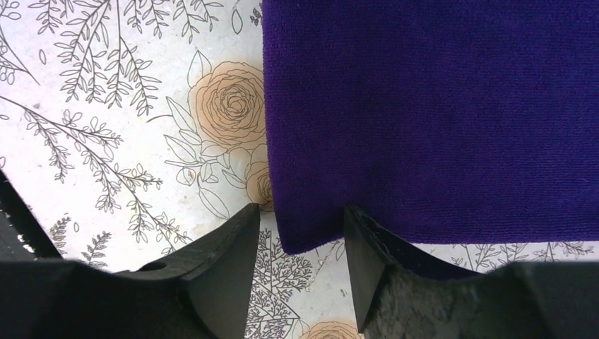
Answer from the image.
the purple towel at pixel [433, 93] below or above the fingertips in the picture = Above.
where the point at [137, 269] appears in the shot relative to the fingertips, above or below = Below.
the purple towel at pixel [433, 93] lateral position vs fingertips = Right: 57 mm.
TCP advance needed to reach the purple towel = 29 mm.
